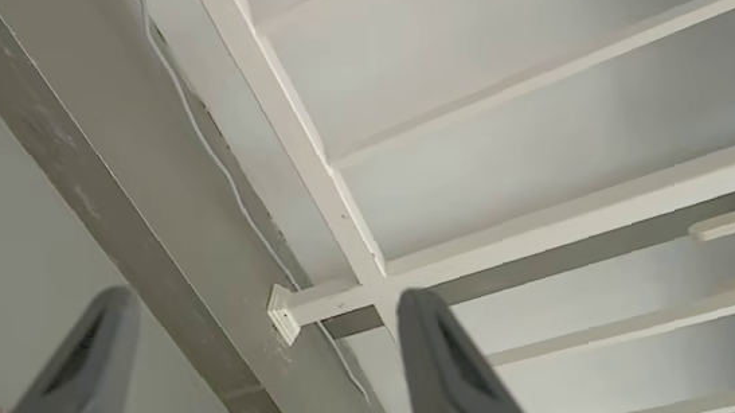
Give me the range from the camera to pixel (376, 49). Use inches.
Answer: approx. 40.1 in
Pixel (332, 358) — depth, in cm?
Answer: approx. 111.8 cm
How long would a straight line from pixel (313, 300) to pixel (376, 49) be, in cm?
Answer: approx. 38.4 cm
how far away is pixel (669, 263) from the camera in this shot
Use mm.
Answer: approx. 1110 mm
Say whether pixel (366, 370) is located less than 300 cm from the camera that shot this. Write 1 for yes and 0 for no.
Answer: 1
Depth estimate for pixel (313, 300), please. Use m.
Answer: approx. 0.945 m
